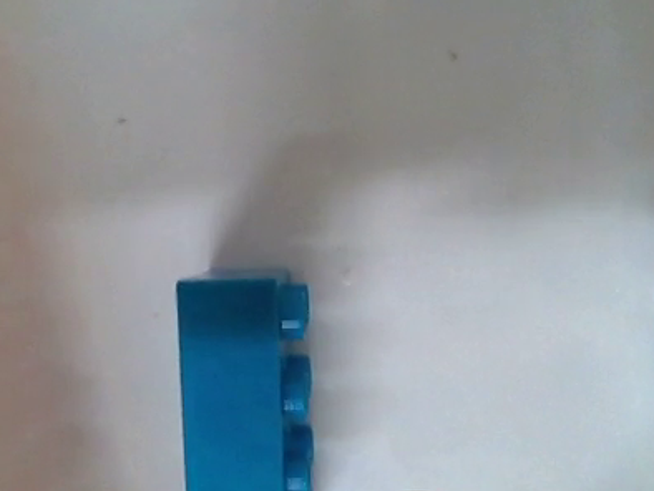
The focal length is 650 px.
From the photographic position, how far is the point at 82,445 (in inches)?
5.84

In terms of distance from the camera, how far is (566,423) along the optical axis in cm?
15.2

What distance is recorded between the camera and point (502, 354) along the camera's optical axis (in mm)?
152

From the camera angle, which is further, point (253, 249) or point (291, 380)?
point (253, 249)

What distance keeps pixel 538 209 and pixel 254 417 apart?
0.257 feet

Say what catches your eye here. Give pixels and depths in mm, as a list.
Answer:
- white container [467, 130]: 150 mm

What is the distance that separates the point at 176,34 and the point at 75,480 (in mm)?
108

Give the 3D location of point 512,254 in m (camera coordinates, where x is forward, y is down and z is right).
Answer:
(0.151, 0.002, 0.041)

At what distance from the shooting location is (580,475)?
15.3cm

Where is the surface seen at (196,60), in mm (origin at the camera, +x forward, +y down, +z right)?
(148, -42, -30)

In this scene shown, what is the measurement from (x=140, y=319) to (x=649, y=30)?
0.427ft

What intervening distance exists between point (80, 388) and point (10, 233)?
0.04m

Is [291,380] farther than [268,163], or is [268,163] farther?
[268,163]

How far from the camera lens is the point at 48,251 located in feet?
0.48

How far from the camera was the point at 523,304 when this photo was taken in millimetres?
151

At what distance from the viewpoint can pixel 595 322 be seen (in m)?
0.15

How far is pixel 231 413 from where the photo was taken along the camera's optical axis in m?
0.12
